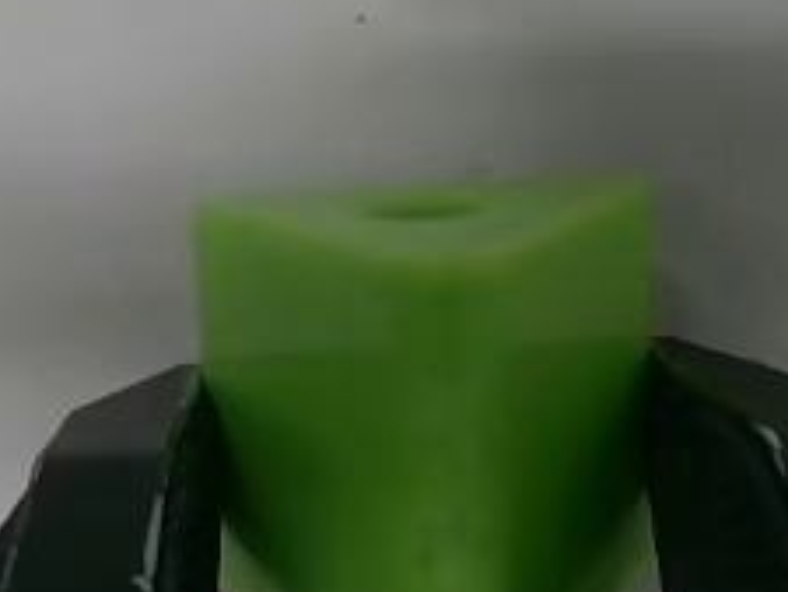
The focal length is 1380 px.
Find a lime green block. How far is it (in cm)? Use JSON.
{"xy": [422, 418], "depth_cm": 7.7}
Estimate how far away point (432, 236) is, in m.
0.082
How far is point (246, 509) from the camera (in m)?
0.093
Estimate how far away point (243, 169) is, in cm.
10.5
